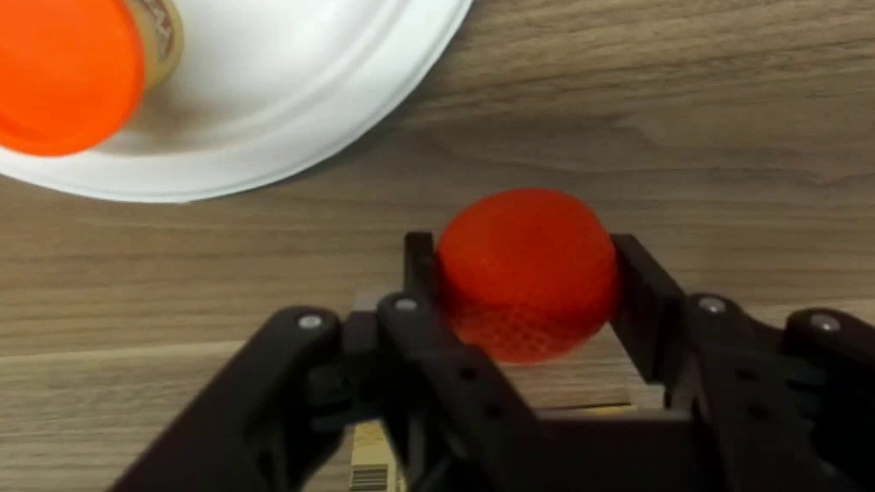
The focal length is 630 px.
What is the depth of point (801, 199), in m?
0.219
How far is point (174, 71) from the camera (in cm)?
20.0
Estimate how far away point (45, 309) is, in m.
0.237
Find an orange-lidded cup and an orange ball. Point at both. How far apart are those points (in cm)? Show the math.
Orange-lidded cup: pixel (50, 30), depth: about 14.9 cm
Orange ball: pixel (528, 258), depth: about 14.2 cm
Offset in the image plane: about 12.3 cm
Depth offset = 14.9 - 14.2 = 0.7 cm
Total distance = sqrt(offset in the image plane^2 + depth offset^2) = sqrt(12.3^2 + 0.7^2) = 12.3 cm
